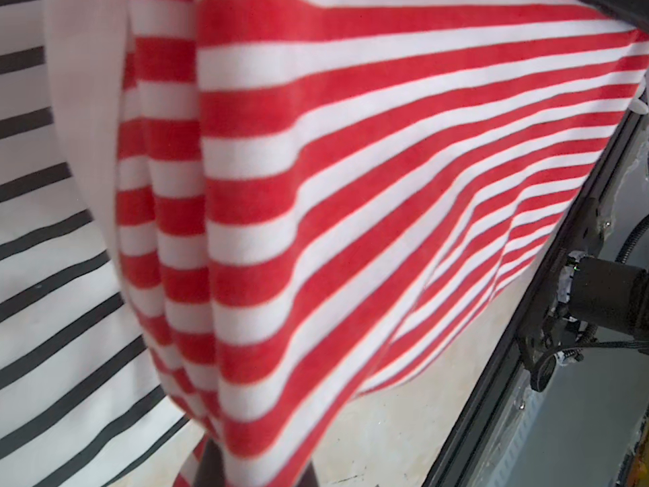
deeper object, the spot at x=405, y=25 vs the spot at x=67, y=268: The spot at x=67, y=268
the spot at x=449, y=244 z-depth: 14.5 centimetres
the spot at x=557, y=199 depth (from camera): 21.7 centimetres
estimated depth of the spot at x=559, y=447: 63.6 centimetres
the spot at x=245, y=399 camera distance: 6.4 centimetres
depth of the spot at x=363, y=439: 34.1 centimetres
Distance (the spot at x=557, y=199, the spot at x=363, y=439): 20.5 centimetres
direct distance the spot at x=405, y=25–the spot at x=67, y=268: 15.2 centimetres
